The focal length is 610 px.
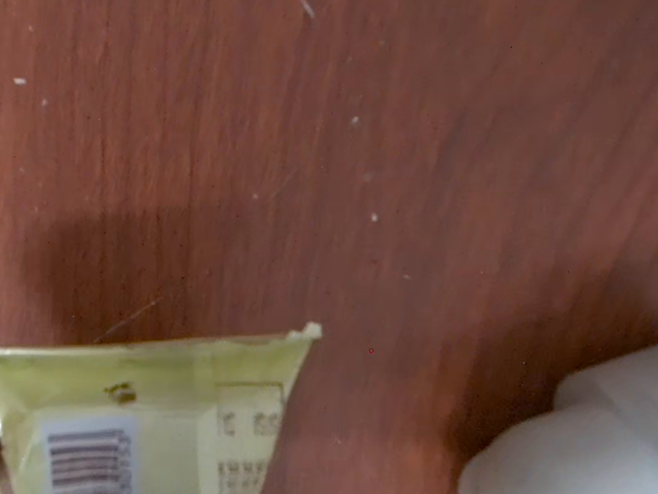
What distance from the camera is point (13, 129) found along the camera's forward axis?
91 mm

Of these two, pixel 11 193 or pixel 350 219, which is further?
pixel 350 219

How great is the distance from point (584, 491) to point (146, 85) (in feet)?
0.32

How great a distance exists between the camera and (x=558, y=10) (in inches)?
4.84

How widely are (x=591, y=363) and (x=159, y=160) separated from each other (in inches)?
3.85

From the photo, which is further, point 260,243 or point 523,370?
point 523,370

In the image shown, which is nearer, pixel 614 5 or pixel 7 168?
pixel 7 168

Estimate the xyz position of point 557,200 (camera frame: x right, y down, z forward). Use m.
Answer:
(0.040, -0.008, 0.133)

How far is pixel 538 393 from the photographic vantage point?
0.469ft

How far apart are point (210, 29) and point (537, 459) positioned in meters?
0.09

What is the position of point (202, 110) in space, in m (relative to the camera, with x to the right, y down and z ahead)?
(-0.022, -0.022, 0.103)

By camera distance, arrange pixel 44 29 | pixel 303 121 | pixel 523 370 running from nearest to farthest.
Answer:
pixel 44 29 < pixel 303 121 < pixel 523 370

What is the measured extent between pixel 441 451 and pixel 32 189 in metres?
0.10

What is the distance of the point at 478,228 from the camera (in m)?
0.13

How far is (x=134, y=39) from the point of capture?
9.6cm

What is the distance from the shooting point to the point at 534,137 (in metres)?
0.13

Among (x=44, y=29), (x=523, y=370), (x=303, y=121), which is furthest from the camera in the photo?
(x=523, y=370)

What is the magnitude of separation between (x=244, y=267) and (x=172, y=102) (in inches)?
1.20

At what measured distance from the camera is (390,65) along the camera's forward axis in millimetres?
114

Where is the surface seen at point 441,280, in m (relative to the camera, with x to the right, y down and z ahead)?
(0.019, 0.006, 0.128)

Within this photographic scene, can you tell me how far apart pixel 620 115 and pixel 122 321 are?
0.321 ft

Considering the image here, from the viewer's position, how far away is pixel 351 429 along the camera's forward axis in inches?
5.08

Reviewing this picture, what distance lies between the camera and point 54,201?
96 mm
